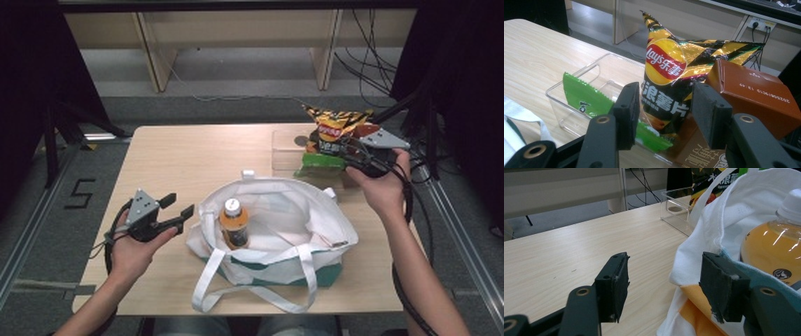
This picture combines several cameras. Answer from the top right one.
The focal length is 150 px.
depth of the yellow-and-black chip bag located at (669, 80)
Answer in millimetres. About 177 mm from the camera.
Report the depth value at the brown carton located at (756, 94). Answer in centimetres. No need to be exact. I'd estimate 10 cm.
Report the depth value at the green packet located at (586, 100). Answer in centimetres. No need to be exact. Its depth is about 15 cm.
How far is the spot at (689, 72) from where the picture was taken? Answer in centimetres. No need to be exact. I'd say 17 cm.
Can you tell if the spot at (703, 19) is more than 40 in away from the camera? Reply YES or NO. YES
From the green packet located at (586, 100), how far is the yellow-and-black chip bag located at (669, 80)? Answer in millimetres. I'd say 91 mm.
